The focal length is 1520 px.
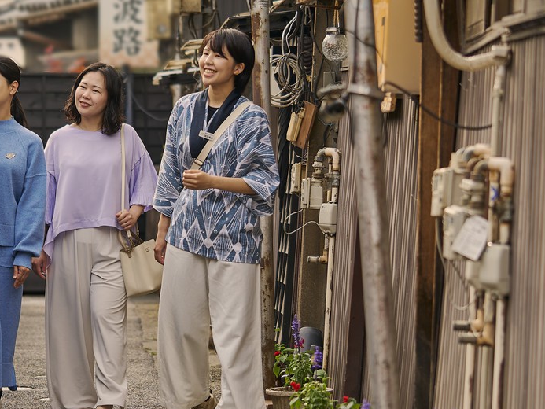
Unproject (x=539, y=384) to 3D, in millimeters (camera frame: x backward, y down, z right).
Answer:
(-6389, 735, 1087)

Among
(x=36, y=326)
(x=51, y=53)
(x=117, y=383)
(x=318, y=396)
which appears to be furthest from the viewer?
(x=51, y=53)

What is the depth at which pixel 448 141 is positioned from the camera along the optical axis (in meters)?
8.30

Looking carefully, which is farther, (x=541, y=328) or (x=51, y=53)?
(x=51, y=53)

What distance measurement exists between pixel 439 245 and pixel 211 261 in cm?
286

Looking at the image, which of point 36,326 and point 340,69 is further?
point 36,326

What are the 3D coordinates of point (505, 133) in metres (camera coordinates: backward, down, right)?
(-6.97, -0.32, 1.04)

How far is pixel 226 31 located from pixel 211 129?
684 millimetres

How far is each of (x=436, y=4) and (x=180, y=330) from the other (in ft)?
13.6

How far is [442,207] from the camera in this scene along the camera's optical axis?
7.16m

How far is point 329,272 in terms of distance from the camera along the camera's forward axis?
35.9 ft

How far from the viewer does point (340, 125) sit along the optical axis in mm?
11784

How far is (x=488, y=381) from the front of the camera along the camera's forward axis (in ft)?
23.4

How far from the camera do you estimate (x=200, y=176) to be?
33.0 ft

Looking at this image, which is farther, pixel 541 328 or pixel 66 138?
pixel 66 138

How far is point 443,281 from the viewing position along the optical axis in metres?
8.19

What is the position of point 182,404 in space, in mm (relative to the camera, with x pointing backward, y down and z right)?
(-10526, 1379, -624)

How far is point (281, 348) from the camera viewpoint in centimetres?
1168

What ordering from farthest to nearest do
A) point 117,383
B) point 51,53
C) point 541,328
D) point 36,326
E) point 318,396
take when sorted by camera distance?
point 51,53, point 36,326, point 117,383, point 318,396, point 541,328

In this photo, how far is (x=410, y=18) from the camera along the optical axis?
8.69 metres

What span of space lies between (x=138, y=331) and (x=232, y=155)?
373 inches

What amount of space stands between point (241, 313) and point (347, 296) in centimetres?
71

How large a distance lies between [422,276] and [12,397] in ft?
18.8
